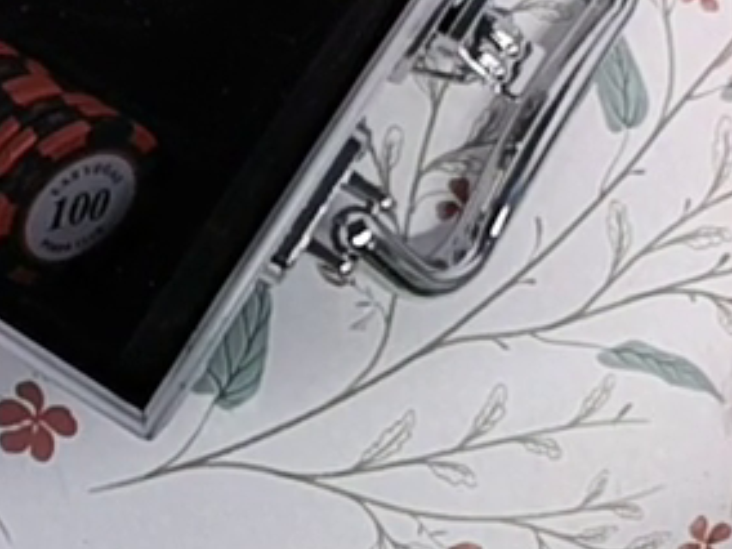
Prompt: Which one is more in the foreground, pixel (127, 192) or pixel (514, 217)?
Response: It's pixel (127, 192).

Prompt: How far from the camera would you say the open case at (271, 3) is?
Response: I'd say 7.5 inches.

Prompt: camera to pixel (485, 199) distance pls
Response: 7.5 inches, roughly.

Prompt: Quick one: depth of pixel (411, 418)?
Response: That's 7.7 inches.

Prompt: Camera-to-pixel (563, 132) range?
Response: I'd estimate 7.9 inches.

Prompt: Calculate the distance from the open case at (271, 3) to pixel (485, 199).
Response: Estimated: 2.5 inches.

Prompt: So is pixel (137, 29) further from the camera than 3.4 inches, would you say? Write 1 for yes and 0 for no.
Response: 1

